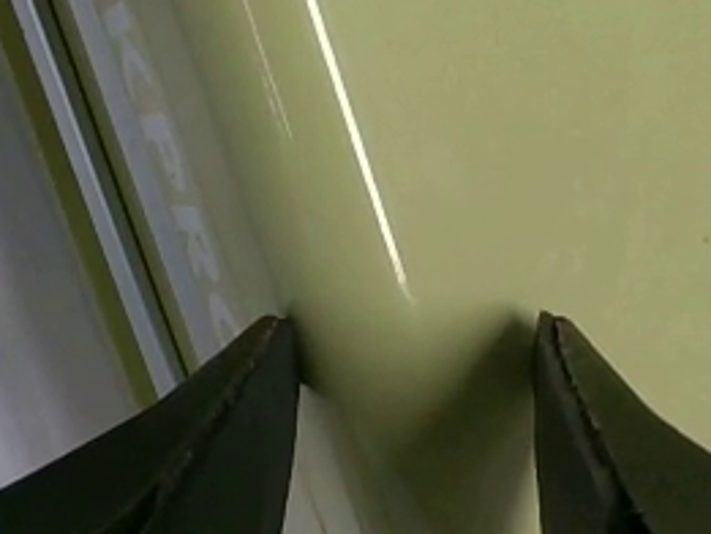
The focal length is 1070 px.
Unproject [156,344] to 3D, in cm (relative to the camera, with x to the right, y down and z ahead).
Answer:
(-4.6, 1.8, 25.9)

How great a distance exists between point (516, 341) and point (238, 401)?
5.0 cm

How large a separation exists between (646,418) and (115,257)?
0.18 metres

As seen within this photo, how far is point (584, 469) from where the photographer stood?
93 mm

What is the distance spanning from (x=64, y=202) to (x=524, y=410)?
7.58 inches

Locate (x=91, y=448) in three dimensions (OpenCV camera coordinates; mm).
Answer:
(-24, 16, 100)

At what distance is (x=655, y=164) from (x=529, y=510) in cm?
5.4

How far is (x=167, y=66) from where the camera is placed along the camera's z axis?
0.514 ft

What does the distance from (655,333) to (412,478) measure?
0.04 meters

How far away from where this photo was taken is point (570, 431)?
103 millimetres

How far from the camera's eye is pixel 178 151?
0.547ft

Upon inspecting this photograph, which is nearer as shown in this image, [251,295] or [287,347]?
[287,347]

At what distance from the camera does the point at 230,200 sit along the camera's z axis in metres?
0.15

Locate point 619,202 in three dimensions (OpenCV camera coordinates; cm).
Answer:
(3.9, -0.9, 15.3)

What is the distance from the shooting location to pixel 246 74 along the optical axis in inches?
5.46

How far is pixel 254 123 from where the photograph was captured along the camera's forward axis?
0.14 metres

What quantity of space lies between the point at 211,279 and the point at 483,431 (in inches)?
2.15

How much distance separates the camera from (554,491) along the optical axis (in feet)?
0.38

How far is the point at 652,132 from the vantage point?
0.15m
